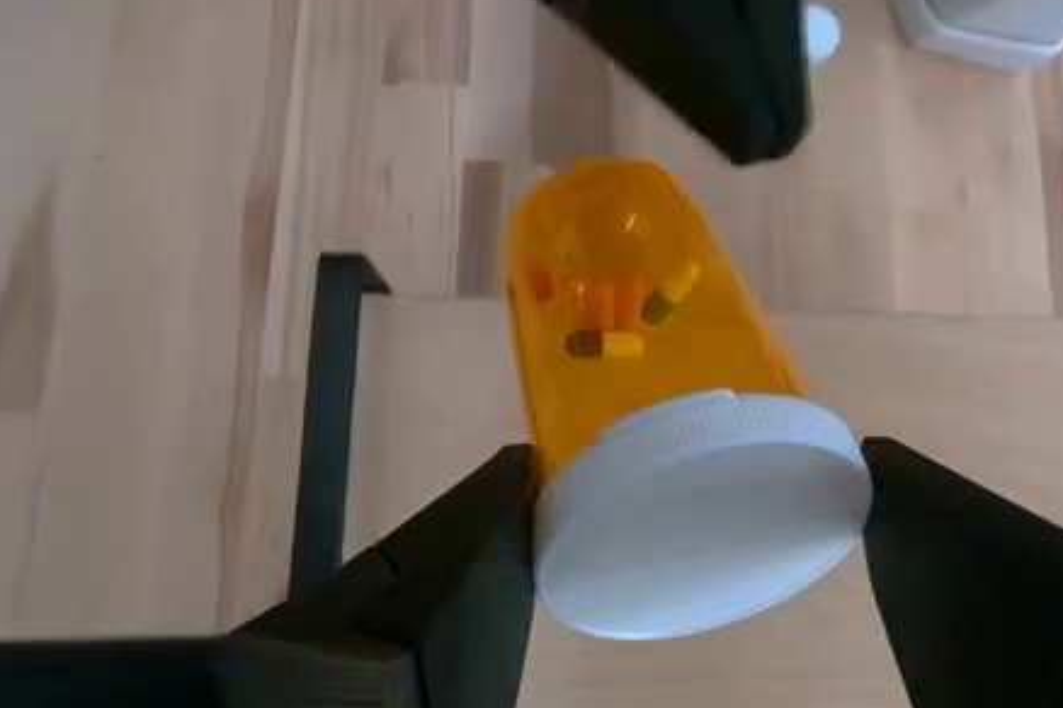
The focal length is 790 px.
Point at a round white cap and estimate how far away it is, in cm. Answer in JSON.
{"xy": [702, 512], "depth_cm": 9.6}
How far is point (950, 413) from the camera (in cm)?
24.2
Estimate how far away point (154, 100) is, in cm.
38.9
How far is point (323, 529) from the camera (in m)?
0.187
